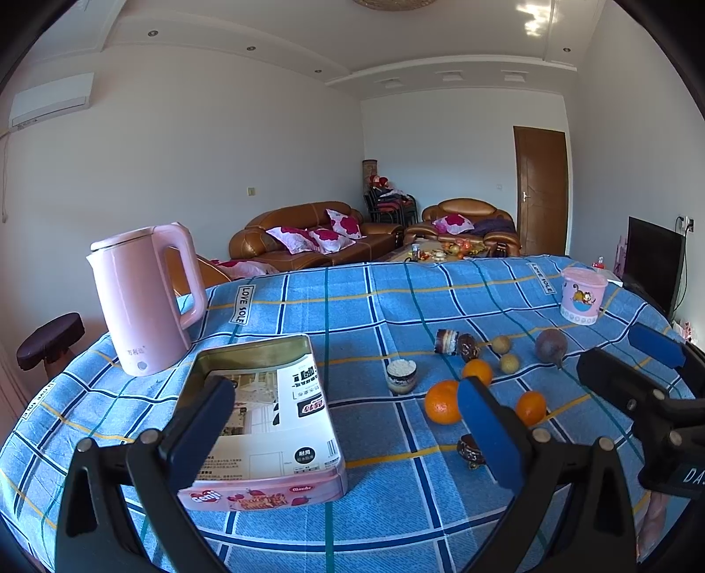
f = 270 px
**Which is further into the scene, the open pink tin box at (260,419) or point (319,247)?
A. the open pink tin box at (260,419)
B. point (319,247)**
B. point (319,247)

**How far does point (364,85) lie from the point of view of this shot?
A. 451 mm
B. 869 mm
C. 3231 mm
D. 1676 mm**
C. 3231 mm

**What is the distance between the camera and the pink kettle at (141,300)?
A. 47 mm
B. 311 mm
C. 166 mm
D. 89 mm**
B. 311 mm

